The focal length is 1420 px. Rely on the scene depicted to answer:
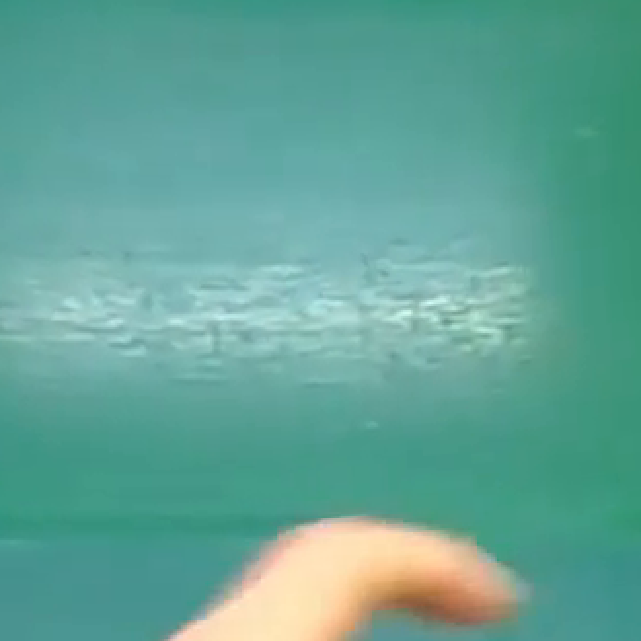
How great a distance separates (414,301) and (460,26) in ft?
2.720

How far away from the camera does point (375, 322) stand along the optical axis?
519mm

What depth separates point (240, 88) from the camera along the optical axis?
1.326m

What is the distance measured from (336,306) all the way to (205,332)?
0.159 ft

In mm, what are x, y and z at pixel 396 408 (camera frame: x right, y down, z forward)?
(27, 31, 503)

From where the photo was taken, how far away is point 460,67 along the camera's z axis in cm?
131.3

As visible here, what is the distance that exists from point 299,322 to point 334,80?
821mm

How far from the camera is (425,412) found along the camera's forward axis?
506 millimetres

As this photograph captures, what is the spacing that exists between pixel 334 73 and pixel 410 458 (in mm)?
843

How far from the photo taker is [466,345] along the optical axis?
51.2 cm

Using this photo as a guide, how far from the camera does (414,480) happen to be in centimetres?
52.0

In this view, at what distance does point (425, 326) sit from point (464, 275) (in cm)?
3.1

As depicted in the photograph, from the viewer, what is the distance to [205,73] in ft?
4.400

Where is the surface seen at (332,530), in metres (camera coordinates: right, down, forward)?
(0.002, 0.038, 0.252)

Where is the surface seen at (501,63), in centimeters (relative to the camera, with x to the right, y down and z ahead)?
(17.2, -24.2, 135.6)

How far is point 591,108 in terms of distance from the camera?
4.618 feet

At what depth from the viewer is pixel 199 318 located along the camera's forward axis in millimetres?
517
